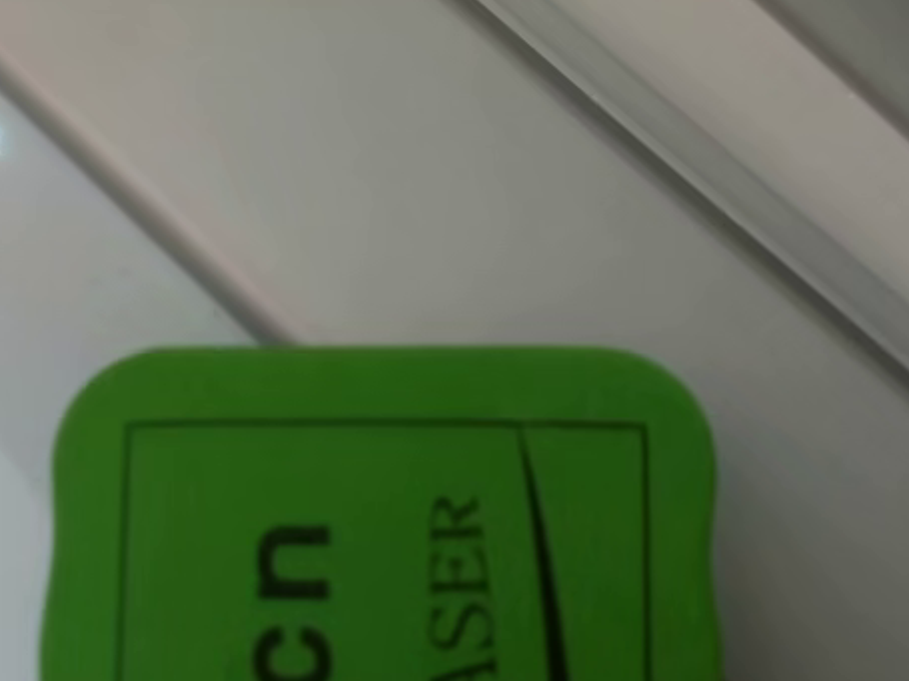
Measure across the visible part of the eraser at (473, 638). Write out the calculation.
Physical size: about 5.3 cm
Edges: (42, 638), (718, 638)
Size in the image = 718 - 42 = 676 px
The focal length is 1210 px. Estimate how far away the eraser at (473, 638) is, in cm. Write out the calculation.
Depth = focal length * physical size / size in the image = 1210 * 5.3 / 676 = 9.5 cm
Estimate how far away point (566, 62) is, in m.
0.125
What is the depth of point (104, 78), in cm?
13.2
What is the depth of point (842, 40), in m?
0.121
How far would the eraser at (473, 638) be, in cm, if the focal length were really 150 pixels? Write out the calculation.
Depth = focal length * physical size / size in the image = 150 * 5.3 / 676 = 1.2 cm
